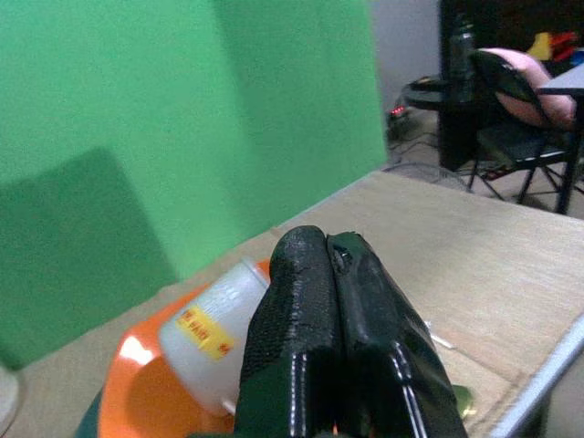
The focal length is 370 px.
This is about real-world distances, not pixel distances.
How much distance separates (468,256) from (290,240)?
0.336m

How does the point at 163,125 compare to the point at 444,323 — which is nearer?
the point at 444,323

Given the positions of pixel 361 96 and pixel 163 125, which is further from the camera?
pixel 361 96

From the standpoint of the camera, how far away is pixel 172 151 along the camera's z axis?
1.330 ft

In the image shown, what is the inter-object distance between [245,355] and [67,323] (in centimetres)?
41.3

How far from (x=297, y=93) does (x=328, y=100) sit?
4.9 cm

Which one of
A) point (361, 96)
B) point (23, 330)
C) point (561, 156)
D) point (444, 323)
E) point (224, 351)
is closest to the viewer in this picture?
point (224, 351)

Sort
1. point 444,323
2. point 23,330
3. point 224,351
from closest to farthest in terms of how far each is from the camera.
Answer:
1. point 224,351
2. point 444,323
3. point 23,330

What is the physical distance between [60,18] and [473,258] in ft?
1.437

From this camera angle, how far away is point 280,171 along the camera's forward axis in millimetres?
488

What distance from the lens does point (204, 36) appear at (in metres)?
0.390

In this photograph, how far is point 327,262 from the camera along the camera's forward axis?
0.250 ft

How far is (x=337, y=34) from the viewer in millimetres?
476

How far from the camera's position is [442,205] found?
0.459 metres

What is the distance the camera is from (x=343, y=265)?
2.96 inches

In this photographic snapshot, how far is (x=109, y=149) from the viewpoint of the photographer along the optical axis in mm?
371

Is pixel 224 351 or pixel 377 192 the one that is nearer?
pixel 224 351

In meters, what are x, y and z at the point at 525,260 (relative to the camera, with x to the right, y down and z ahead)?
(0.216, 0.037, 0.346)

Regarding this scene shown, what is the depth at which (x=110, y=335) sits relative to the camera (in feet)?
1.292

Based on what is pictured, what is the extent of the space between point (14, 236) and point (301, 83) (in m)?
0.353

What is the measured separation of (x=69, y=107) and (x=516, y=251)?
446 mm

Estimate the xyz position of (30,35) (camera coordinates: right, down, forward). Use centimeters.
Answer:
(-22.4, -15.9, 31.4)

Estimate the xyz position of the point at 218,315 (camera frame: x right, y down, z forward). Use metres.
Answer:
(-0.045, 0.056, 0.220)
